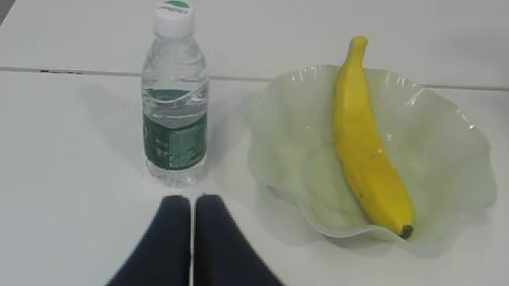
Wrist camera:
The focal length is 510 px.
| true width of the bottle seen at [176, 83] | 0.054 meters |
